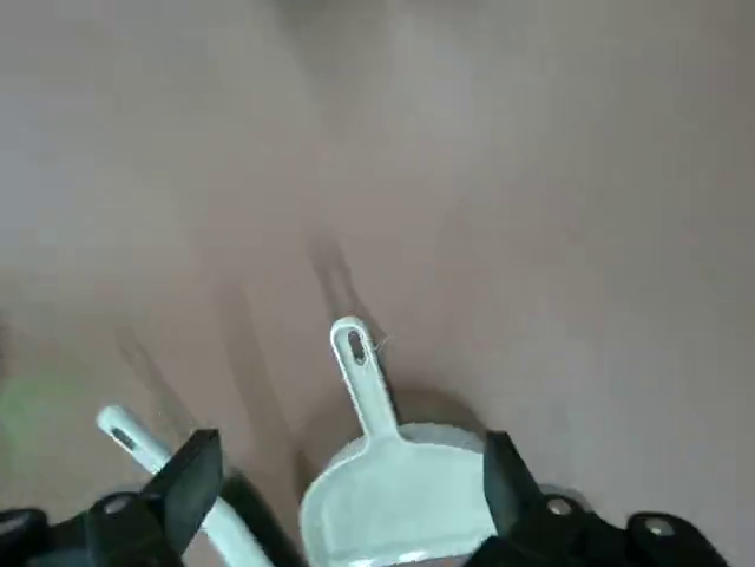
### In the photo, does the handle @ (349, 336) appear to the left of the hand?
yep

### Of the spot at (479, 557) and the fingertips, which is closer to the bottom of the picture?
The spot at (479, 557) is nearer the bottom of the picture than the fingertips.

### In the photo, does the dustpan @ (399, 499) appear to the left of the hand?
nope

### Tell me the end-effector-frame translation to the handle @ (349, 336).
1 inch left / 1 inch down / 11 inches forward.

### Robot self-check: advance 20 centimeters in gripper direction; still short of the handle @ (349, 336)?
yep

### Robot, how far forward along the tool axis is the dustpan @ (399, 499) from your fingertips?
Approximately 11 inches.

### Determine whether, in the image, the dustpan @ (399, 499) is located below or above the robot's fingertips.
The dustpan @ (399, 499) appears below the robot's fingertips in the image.

